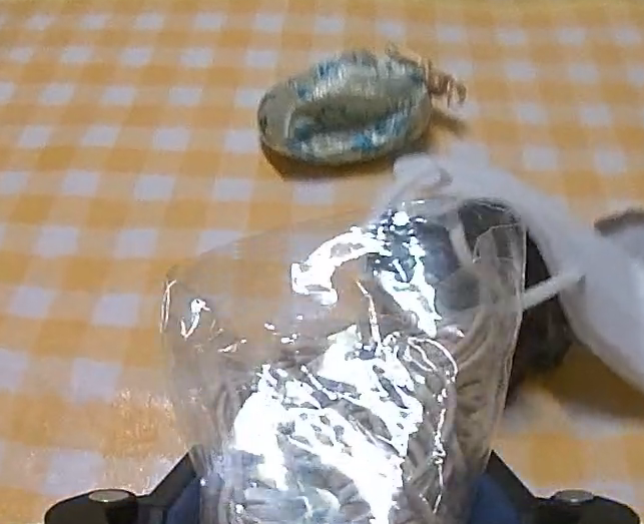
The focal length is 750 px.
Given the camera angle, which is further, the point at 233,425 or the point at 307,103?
the point at 307,103

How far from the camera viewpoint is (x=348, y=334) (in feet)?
0.463

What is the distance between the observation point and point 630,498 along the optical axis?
24.7 cm

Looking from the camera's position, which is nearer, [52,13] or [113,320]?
[113,320]

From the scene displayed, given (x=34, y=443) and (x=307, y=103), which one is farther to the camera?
(x=307, y=103)

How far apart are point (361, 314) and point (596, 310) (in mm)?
139

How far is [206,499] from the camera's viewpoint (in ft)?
0.412

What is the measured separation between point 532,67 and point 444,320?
33.7 centimetres

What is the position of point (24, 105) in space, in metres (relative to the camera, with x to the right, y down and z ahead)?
(-0.173, -0.092, 0.405)

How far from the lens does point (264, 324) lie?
0.478ft

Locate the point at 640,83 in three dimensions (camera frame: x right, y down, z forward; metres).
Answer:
(0.193, -0.110, 0.418)

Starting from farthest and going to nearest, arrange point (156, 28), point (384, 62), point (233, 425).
point (156, 28) → point (384, 62) → point (233, 425)

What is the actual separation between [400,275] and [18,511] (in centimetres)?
17.5

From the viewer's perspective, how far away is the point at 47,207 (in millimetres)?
347

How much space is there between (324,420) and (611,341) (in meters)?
0.159

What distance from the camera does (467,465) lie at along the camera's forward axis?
0.415 feet

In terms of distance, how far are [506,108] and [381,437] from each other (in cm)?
32.0

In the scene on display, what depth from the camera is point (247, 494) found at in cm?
12.4

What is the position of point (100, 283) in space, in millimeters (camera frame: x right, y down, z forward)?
(-96, 9, 315)

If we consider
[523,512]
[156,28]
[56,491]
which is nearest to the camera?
[523,512]

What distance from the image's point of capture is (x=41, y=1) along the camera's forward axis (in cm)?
48.7

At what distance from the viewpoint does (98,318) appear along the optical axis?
0.301 meters

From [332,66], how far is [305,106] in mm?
25
